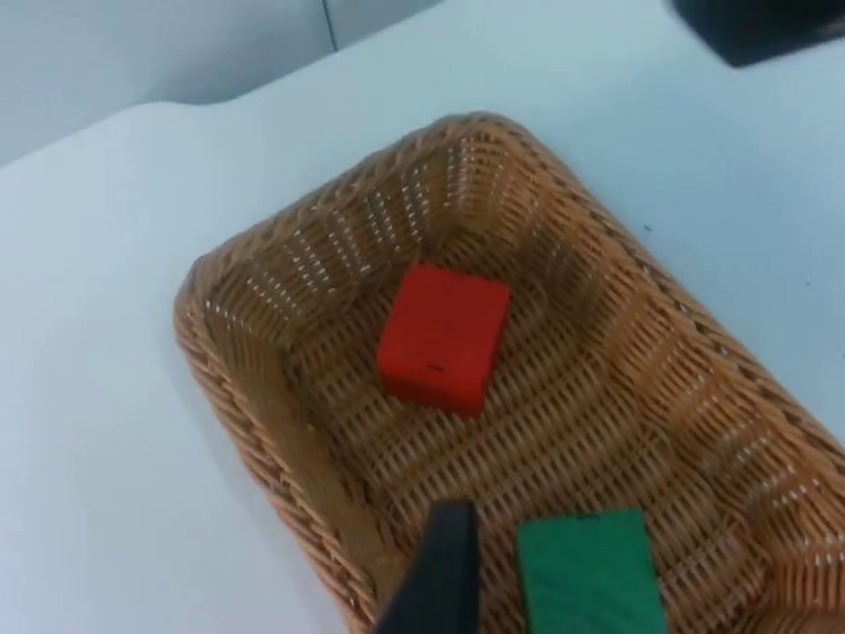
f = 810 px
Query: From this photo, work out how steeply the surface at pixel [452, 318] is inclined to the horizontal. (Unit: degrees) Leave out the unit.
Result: 1
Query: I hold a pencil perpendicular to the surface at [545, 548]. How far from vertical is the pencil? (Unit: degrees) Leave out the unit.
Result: 3
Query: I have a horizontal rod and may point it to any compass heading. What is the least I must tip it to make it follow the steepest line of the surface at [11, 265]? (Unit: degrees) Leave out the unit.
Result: 0
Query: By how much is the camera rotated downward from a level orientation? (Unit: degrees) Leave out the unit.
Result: 63
